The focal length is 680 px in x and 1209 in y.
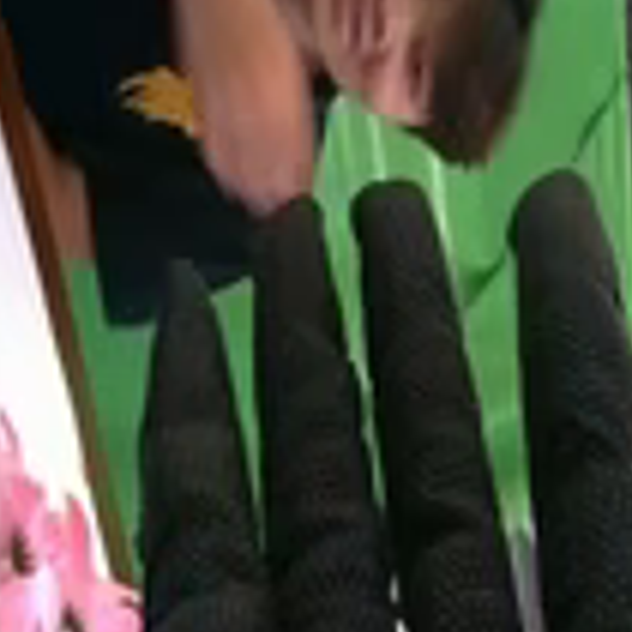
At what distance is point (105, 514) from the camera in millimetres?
516

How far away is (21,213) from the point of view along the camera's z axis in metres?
0.464

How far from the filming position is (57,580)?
0.356m

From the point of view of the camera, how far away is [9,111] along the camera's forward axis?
47.8cm

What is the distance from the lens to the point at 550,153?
4.715 feet
